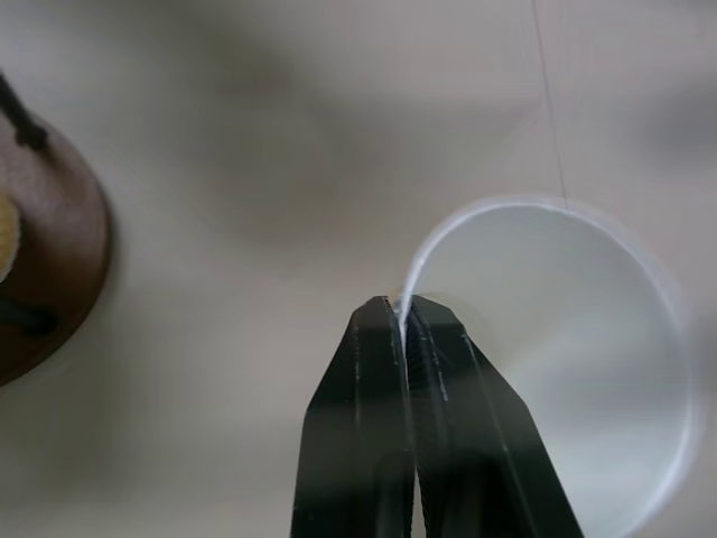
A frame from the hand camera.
From the camera, how far is the spot at pixel (x=100, y=274)?
About 16.4 cm.
Between the spot at pixel (x=122, y=202) and the spot at pixel (x=582, y=182), what's closest to the camera?
The spot at pixel (x=122, y=202).
depth of the spot at pixel (x=37, y=128)
About 16.7 cm.
Depth reading at the spot at pixel (x=22, y=234)?
About 15.7 cm.
Is the spot at pixel (x=40, y=231) more remote from the camera than the spot at pixel (x=533, y=425)?
Yes.
Using depth, how far is the spot at pixel (x=533, y=425) from the spot at pixel (x=40, y=231)?
About 17.3 cm.
